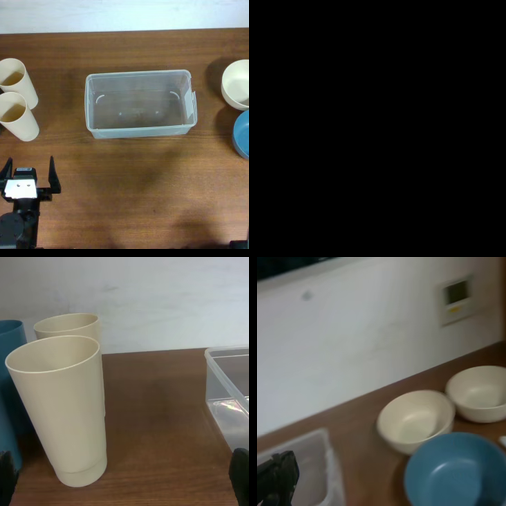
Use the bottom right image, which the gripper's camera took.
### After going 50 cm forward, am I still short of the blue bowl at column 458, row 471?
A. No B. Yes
A. No

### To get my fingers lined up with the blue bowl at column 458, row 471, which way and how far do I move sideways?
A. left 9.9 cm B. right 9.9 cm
B. right 9.9 cm

